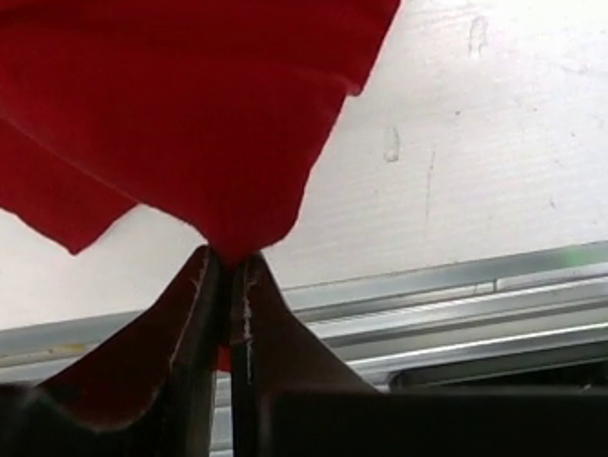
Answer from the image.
**Estimate the distance from the camera to the surface at (197, 90). Answer in a sentence.**
It's 23.4 cm away.

**Estimate the distance from the camera to the surface at (470, 66). Answer in a sentence.**
It's 24.3 cm away.

**Estimate the distance from the camera to the surface at (130, 295). Answer in a sentence.**
It's 29.6 cm away.

**Estimate the distance from the camera to the surface at (465, 26). Answer in a sentence.**
It's 23.5 cm away.

**Estimate the distance from the camera to the surface at (284, 110). Answer in a sentence.**
It's 24.1 cm away.

